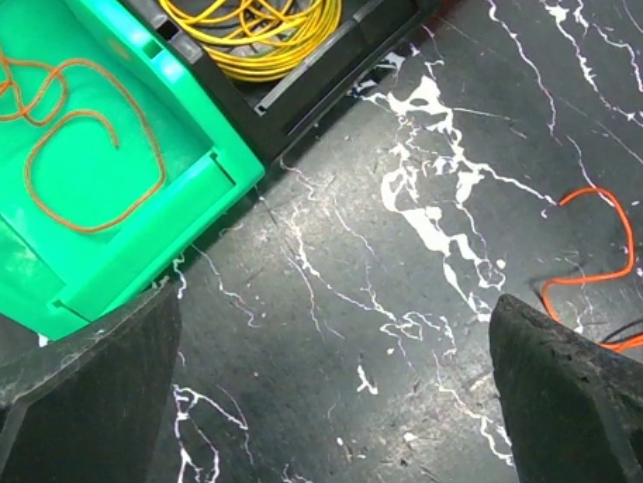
Tell me how far into the scene the surface at <28, 218> sits, measured from the camera. Measure in centimetres. -> around 30.9 centimeters
From the viewpoint of this shot, is the surface at <89, 2> under 50 centimeters away? (Y/N) -> Y
distance from camera to the surface at <304, 11>? Measure in centimetres. -> around 30.9 centimeters
Depth estimate for the surface at <635, 314>, please. Measure in centimetres. -> around 30.8 centimeters
Between the surface at <28, 218> and the surface at <304, 11>, what's the distance? Measure in centimetres. -> around 17.5 centimeters
Depth check: which is nearer the camera, the surface at <584, 245> or the surface at <183, 186>? -> the surface at <183, 186>
What is the depth value of the surface at <327, 68>? Measure in centimetres. -> around 28.1 centimeters
